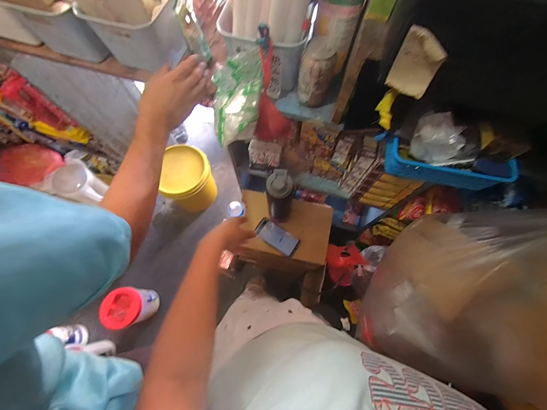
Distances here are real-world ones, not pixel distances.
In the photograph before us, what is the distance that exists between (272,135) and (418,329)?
485mm

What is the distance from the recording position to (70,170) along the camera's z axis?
3.101 feet

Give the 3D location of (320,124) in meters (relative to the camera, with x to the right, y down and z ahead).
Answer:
(0.103, -0.176, 0.505)

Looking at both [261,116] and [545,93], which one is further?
[261,116]

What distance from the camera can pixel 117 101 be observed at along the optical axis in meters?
1.022

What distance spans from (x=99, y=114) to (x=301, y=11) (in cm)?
96.7

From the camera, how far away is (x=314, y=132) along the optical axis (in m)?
0.629

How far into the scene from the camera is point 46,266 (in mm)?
155

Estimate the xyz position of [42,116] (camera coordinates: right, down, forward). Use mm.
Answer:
(-849, -324, 853)

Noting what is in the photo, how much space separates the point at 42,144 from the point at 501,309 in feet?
6.592

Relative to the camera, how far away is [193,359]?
10.22 inches

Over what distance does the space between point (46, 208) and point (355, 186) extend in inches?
27.97

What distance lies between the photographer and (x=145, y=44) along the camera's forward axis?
1.534 ft

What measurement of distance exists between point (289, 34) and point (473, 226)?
50.2cm

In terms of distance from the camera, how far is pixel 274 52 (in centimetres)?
43.1

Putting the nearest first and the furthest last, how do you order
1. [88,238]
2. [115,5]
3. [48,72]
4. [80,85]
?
[88,238] → [115,5] → [48,72] → [80,85]

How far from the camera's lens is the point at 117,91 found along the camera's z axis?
101.0 cm

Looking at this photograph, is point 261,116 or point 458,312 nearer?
point 458,312

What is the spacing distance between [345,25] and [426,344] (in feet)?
1.863

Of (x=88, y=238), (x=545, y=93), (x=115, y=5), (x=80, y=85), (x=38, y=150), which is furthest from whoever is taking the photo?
(x=38, y=150)

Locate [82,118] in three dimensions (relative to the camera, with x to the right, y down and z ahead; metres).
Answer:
(-0.747, -0.339, 0.905)

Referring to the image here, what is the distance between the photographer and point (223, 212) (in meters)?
1.487

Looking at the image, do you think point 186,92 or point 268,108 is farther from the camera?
point 268,108
